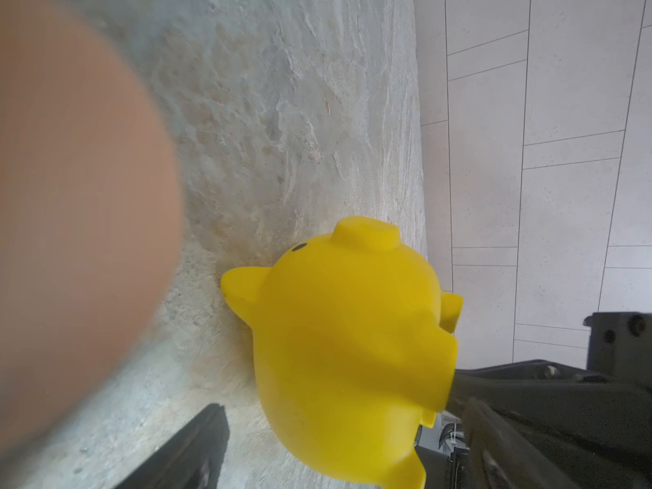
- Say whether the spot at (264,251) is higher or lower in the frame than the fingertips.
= Higher.
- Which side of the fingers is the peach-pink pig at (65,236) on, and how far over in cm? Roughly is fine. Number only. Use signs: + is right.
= -9
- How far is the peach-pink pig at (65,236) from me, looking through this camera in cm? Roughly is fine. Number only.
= 8
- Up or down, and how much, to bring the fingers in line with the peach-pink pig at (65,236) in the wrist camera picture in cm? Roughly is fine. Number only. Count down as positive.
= -6
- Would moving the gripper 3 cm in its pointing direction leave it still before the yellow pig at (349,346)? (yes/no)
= No.
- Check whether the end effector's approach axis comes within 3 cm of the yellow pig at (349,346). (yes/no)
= Yes.
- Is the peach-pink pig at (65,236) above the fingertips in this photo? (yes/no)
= Yes.
